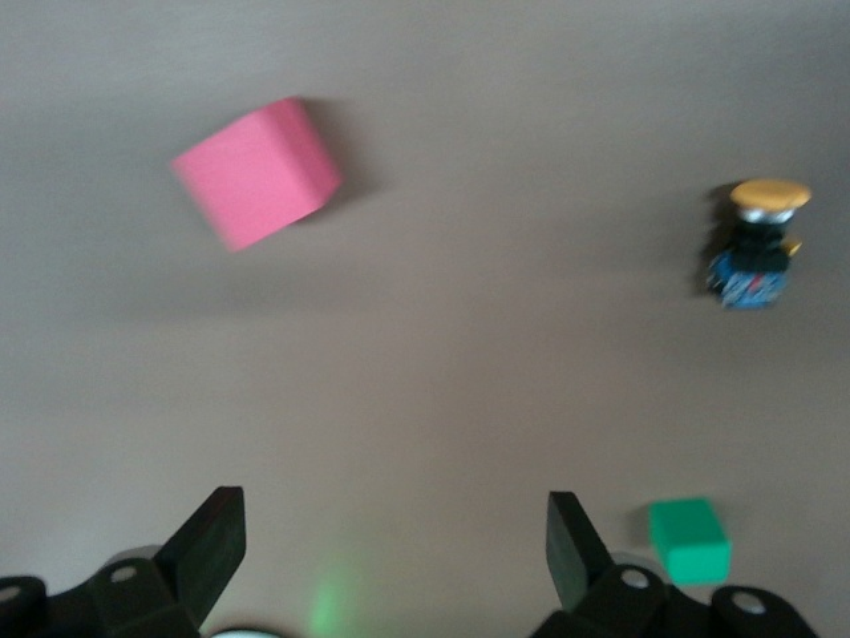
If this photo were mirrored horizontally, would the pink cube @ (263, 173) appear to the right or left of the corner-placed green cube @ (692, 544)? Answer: right
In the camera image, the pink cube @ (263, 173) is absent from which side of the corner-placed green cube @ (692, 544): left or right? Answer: right
